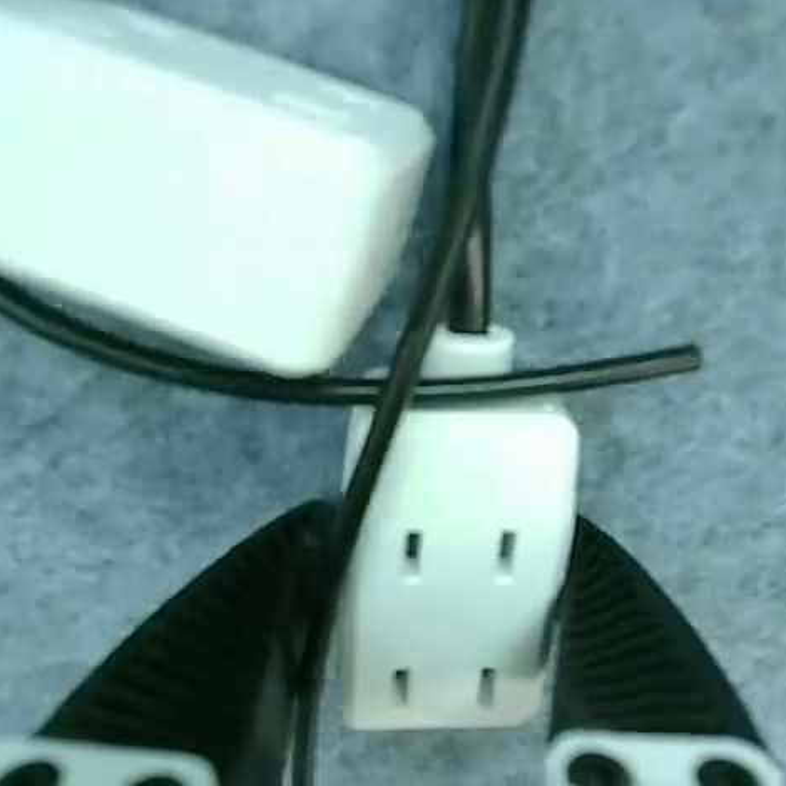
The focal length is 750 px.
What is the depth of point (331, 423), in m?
0.110
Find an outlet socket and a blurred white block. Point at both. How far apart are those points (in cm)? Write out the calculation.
Outlet socket: pixel (455, 554), depth ≈ 10.2 cm
Blurred white block: pixel (148, 184), depth ≈ 6.9 cm
Offset across the image ≈ 5.0 cm
Depth offset = 10.2 - 6.9 = 3.3 cm
Total distance = √(offset across the image² + depth offset²) = √(5.0² + 3.3²) = 6.0 cm
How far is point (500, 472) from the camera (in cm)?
9.7
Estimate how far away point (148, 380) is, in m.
0.108
